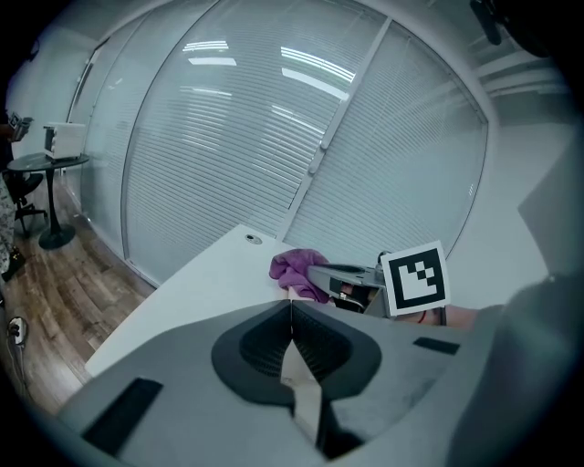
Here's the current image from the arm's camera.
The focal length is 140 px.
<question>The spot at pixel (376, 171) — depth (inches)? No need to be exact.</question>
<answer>It's roughly 21 inches from the lens.</answer>
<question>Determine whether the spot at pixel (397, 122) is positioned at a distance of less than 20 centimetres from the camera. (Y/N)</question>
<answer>N</answer>
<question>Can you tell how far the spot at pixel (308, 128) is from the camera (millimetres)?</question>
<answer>About 479 millimetres.</answer>
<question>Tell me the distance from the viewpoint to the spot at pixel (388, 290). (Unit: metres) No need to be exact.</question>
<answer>0.12 metres from the camera.</answer>
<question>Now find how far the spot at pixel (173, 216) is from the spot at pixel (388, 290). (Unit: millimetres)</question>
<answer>roughly 890 millimetres</answer>
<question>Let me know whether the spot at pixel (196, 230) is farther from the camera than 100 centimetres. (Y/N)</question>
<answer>N</answer>
